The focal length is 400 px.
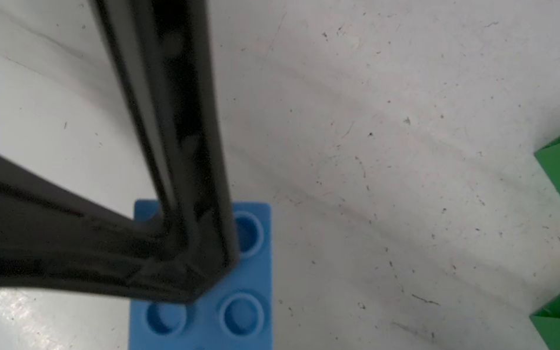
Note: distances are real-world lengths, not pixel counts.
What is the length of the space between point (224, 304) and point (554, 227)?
7.97 inches

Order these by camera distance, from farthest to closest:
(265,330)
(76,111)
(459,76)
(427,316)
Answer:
1. (459,76)
2. (427,316)
3. (76,111)
4. (265,330)

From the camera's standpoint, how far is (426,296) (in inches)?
7.90

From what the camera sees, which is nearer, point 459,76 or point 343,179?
point 343,179

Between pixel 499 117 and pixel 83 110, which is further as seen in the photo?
pixel 499 117

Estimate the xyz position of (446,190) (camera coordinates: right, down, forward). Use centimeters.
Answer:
(7.8, 0.9, 21.6)

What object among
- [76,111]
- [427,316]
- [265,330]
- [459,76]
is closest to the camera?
[265,330]

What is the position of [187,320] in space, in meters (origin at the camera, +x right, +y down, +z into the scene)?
(-0.020, 0.030, 0.082)

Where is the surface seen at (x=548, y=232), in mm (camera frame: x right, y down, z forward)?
(128, 28, 225)

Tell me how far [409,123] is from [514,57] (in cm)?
6.9

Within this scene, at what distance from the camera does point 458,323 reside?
0.20 metres

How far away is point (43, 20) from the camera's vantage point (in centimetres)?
18.1

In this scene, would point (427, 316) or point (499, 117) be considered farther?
point (499, 117)

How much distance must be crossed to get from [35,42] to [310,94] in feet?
0.45

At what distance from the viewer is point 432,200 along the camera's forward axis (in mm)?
213

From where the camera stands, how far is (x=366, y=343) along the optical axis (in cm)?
18.8

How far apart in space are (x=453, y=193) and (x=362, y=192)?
0.05m

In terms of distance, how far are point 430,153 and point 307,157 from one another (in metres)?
0.06

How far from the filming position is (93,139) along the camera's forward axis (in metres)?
0.17

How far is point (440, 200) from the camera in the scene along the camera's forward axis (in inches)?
8.43

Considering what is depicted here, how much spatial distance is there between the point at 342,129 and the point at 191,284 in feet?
0.47

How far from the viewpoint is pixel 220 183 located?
66 millimetres

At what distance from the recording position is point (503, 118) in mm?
234
